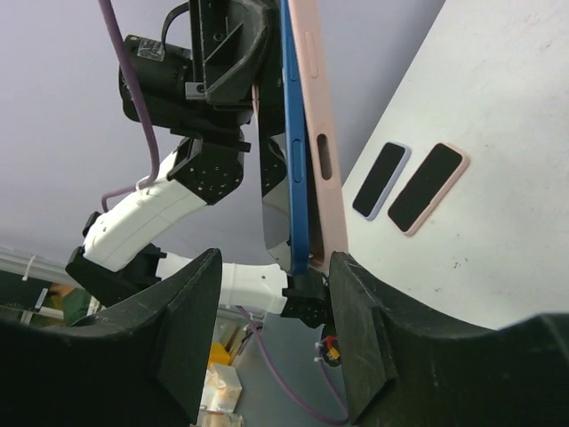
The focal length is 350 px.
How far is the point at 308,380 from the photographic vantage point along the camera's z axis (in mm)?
654

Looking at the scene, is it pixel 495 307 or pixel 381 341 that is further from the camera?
pixel 495 307

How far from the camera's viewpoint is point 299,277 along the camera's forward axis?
0.543 metres

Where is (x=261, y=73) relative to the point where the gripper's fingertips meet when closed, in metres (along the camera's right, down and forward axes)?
(-0.008, -0.094, 0.041)

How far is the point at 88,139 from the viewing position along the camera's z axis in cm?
66.1

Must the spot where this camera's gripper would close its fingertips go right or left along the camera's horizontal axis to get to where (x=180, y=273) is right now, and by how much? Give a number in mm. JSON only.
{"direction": "left", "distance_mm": 29}

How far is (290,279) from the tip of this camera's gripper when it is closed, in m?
0.401

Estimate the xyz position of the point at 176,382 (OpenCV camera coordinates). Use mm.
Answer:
(-25, 39, 80)

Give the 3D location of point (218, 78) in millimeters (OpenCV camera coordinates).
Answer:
(-38, -79, 206)

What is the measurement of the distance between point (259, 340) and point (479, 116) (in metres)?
0.662

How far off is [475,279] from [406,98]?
0.401m

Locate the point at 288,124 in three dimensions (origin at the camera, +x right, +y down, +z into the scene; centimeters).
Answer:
(0.2, -3.6, 14.6)

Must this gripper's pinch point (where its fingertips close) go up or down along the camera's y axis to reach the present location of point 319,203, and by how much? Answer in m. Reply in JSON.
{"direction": "up", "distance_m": 0.023}

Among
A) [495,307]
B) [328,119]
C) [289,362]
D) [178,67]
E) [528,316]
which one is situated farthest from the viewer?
[289,362]

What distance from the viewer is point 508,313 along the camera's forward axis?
38.5cm

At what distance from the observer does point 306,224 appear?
154 mm

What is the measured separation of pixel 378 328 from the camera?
0.075m

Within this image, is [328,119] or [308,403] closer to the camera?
[328,119]

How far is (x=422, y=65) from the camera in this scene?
0.681 m

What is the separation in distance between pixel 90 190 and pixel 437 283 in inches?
25.80

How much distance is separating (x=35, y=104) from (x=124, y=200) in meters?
0.373

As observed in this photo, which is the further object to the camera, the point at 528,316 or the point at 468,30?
the point at 468,30

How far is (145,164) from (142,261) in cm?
28.1

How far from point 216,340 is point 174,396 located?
1133mm

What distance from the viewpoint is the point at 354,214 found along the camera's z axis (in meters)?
0.712

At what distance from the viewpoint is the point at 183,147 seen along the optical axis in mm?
361

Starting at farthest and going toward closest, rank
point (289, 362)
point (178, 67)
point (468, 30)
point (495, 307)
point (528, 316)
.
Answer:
point (289, 362) → point (468, 30) → point (495, 307) → point (528, 316) → point (178, 67)
